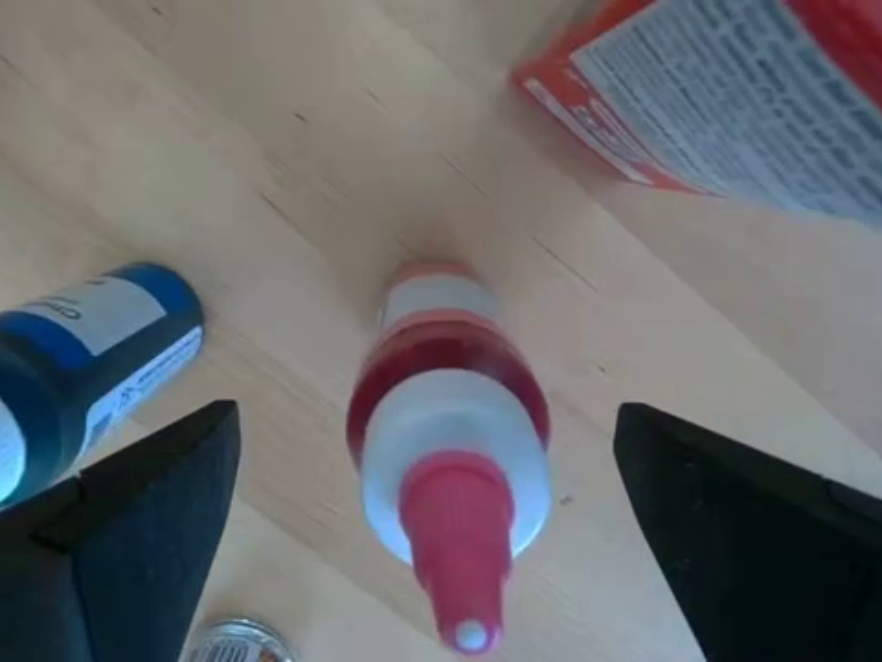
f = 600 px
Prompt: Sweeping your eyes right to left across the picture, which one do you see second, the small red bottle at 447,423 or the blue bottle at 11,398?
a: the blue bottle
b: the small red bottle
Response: a

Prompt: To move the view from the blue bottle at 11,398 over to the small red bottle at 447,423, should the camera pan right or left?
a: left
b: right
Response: b

